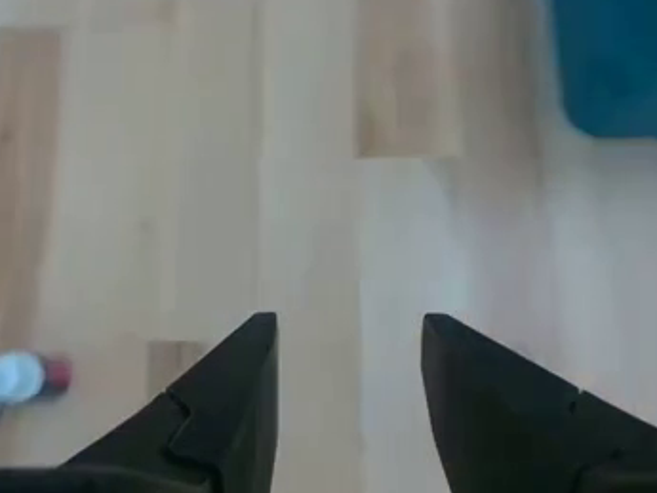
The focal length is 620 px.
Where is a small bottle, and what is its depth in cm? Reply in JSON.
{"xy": [25, 377], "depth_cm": 22.4}
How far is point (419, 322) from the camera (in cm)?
25.3
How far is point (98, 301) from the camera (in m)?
0.265
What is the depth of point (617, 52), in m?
0.228
